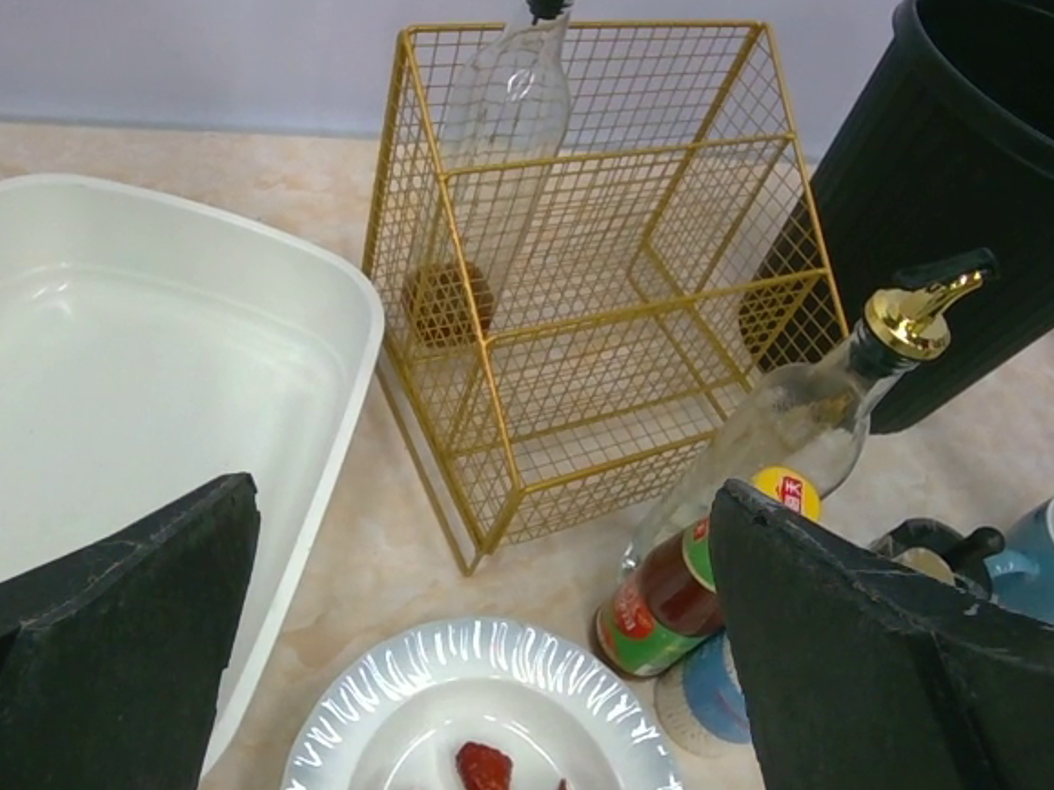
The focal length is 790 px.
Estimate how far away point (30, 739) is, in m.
0.075
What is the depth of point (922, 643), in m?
0.078
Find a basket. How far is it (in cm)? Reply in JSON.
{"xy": [567, 377], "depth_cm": 61.0}
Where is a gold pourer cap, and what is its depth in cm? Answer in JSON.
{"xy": [903, 310], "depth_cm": 31.6}
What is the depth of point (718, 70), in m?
0.786
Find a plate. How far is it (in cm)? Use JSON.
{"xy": [481, 679], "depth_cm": 42.9}
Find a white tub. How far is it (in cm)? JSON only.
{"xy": [106, 350], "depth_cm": 52.9}
